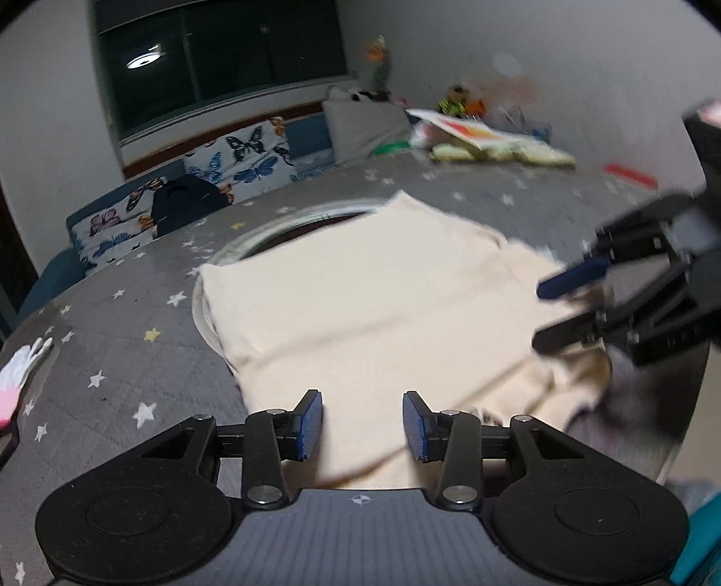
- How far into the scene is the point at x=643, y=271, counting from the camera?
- 24.9 cm
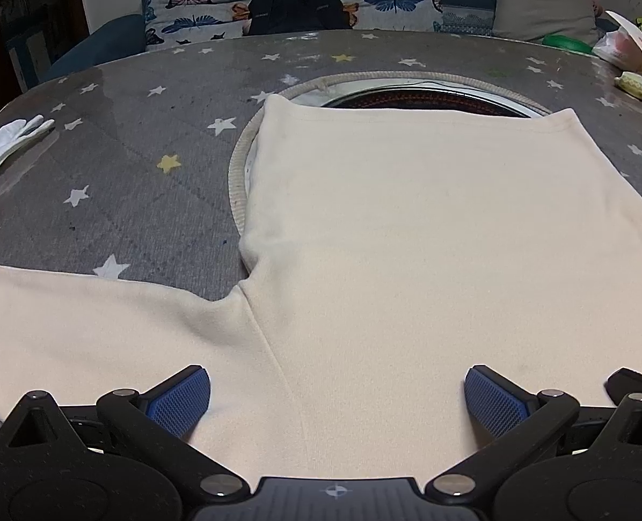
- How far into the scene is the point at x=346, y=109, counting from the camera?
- 30.6 cm
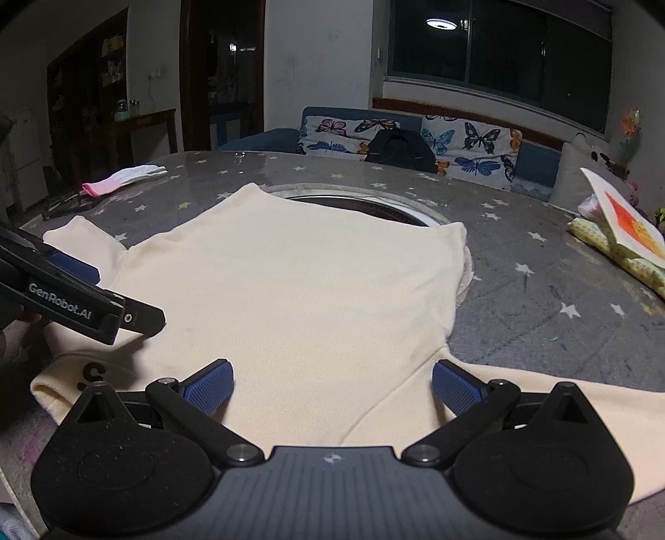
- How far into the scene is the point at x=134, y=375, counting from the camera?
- 14.3 cm
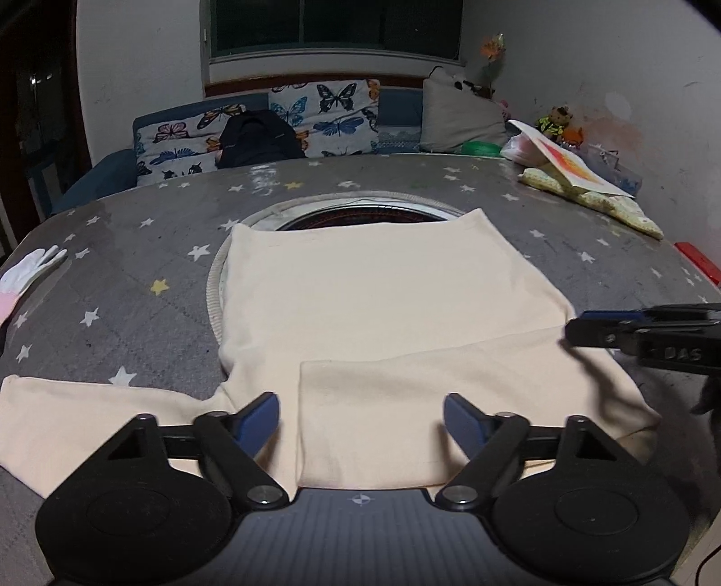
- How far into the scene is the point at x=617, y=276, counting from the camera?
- 31.0 cm
